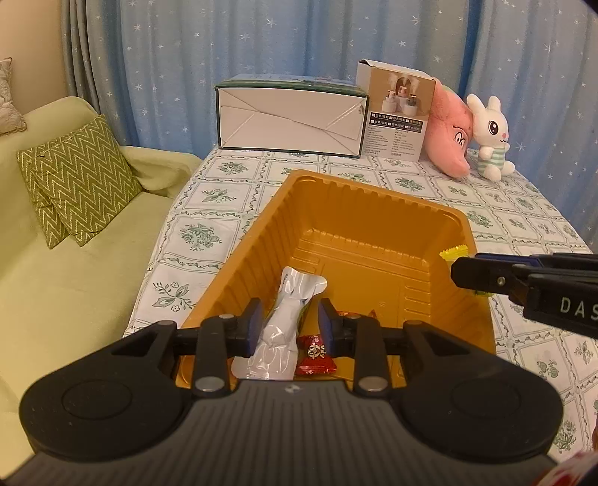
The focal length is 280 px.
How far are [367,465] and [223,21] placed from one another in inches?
39.12

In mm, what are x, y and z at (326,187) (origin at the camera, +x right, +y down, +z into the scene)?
(40, -57, 315)

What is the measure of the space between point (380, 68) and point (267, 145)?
259 millimetres

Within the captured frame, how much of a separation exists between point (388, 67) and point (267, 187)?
1.092ft

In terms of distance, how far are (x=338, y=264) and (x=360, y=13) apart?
71.5cm

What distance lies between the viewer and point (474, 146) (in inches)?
23.01

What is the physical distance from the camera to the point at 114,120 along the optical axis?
97.3 centimetres

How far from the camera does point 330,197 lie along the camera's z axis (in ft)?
1.048

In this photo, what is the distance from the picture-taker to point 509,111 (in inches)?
22.71

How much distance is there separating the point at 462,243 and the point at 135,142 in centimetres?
126.8

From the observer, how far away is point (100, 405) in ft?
0.142

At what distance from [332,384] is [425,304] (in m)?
0.245

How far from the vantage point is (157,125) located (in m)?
0.994

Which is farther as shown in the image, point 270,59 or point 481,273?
point 270,59

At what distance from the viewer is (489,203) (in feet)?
1.390

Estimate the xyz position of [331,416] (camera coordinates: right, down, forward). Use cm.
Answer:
(0.8, 3.8, 5.0)

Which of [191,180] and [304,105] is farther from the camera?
[304,105]

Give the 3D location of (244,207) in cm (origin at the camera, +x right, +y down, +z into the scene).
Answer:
(-6.3, -3.9, 37.0)

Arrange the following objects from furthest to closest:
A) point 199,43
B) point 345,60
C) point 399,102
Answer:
point 199,43
point 345,60
point 399,102

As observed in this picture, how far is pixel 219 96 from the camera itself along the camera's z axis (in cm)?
44.6

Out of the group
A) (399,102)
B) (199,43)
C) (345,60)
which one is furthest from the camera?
(199,43)

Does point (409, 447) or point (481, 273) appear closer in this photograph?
point (409, 447)

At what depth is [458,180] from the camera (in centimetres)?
48.6
